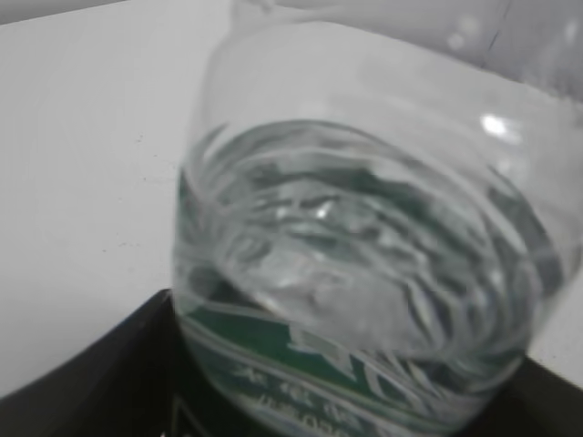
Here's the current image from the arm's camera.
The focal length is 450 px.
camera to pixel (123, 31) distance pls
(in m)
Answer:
approximately 0.318 m
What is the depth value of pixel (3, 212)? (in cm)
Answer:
approximately 16.2 cm
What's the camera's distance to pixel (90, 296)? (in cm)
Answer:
approximately 14.5 cm
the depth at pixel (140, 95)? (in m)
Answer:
approximately 0.257 m
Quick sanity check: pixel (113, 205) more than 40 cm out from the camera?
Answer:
nope
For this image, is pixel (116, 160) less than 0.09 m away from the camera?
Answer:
nope
